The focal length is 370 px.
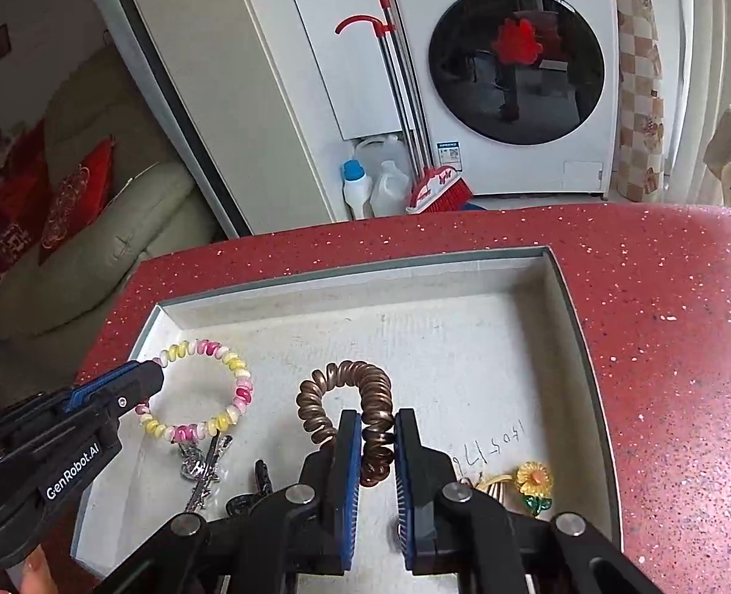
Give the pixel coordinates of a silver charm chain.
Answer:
(203, 473)

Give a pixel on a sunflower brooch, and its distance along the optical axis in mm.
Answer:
(533, 482), 139 mm

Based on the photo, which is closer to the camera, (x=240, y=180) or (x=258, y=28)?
(x=258, y=28)

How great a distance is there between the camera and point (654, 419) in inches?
5.75

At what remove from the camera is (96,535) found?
0.515 ft

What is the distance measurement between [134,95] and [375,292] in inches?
51.77

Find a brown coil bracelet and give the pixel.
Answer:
(348,379)

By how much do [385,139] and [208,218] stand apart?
0.60 metres

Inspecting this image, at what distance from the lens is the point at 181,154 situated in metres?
0.90

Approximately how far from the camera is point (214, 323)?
0.28 metres

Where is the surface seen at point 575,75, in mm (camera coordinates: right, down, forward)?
(569, -628, 776)

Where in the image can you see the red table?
(717, 370)

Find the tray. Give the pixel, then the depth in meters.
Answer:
(505, 349), 0.199 meters

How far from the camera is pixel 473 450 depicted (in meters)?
0.17

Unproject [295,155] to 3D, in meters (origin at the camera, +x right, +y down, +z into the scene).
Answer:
(-0.169, -0.342, 0.845)

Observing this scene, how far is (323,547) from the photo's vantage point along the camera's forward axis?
60mm

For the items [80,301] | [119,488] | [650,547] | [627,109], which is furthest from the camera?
[627,109]

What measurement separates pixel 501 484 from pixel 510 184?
44.34 inches

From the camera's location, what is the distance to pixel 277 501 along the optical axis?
70mm

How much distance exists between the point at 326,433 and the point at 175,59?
2.985 ft

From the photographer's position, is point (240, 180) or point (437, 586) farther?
point (240, 180)

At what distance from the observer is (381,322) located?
9.34 inches
